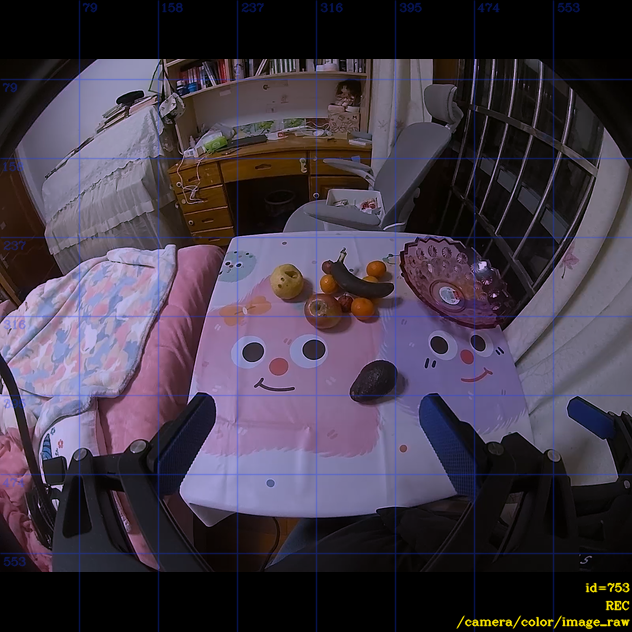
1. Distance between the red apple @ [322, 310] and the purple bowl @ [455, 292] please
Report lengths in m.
The direct distance between the red apple @ [322, 310] and the purple bowl @ [455, 292] works out to 0.331 metres.
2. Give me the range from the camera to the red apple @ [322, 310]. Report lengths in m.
From the viewpoint of this photo, the red apple @ [322, 310] is 0.423 metres away.
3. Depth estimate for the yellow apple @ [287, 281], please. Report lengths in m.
From where the picture was taken, the yellow apple @ [287, 281] is about 0.461 metres away.
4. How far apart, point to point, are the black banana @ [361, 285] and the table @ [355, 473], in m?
The straight-line distance between the black banana @ [361, 285] and the table @ [355, 473] is 0.326 metres.
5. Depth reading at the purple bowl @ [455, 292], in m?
The picture puts the purple bowl @ [455, 292] at a depth of 0.502 metres.
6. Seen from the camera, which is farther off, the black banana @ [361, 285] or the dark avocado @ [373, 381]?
Comparing the black banana @ [361, 285] with the dark avocado @ [373, 381], the object at greater depth is the black banana.
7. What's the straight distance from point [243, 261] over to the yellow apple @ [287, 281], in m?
The Euclidean distance from point [243, 261] to the yellow apple @ [287, 281] measures 0.189 metres.
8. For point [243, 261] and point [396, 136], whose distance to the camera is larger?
Between point [243, 261] and point [396, 136], the more distant from the lens is point [396, 136].
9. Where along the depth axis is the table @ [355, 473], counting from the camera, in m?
The camera depth at the table @ [355, 473] is 0.316 metres.
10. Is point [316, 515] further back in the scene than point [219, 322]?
no
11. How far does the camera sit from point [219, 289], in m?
From where the picture was taken, point [219, 289] is about 0.529 metres away.
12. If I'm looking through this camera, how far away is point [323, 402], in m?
Seen from the camera, point [323, 402] lies at a depth of 0.382 metres.
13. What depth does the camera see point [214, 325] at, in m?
The camera is separated from point [214, 325] by 0.473 metres.
